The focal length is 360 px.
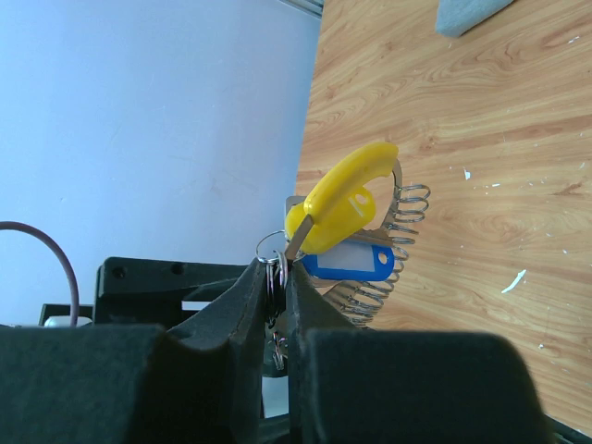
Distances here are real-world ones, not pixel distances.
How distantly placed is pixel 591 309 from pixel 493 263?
95 millimetres

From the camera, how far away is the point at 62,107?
70.6 cm

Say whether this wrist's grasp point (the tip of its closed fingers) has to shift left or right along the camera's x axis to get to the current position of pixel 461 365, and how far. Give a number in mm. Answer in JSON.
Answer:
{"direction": "right", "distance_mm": 21}

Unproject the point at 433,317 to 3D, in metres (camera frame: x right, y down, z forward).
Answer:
(0.173, 0.121, 0.441)

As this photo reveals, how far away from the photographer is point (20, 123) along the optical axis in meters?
0.678

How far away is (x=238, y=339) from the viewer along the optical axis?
0.223 feet

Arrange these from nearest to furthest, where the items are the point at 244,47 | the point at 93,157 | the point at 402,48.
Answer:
1. the point at 402,48
2. the point at 93,157
3. the point at 244,47

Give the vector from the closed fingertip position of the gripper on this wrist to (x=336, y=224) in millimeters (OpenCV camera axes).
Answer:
(26, -17, 16)

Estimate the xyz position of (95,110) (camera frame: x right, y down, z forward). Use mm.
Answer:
(-405, -224, 732)

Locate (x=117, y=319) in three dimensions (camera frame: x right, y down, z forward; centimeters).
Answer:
(-9.9, 5.7, 20.2)

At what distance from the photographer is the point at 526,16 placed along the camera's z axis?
0.392m

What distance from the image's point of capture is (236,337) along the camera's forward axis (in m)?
0.070

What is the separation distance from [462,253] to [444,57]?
0.898 ft

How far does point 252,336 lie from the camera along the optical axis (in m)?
0.072

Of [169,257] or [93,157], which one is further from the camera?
[169,257]

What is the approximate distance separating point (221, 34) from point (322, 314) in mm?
889

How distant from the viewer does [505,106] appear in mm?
397

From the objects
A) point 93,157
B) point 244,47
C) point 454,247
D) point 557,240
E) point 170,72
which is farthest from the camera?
point 244,47

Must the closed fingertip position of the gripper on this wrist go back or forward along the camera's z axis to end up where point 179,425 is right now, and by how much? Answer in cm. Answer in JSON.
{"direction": "back", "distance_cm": 11.0}

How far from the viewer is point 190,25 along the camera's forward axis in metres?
0.802

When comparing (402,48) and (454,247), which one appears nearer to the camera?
(454,247)

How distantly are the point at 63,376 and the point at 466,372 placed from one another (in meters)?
0.035

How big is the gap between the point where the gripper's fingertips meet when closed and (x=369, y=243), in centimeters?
7.2

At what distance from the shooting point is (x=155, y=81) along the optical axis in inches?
30.62

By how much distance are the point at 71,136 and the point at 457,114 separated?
2.312ft

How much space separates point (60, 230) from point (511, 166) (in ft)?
2.558

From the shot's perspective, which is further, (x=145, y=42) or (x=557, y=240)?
(x=145, y=42)
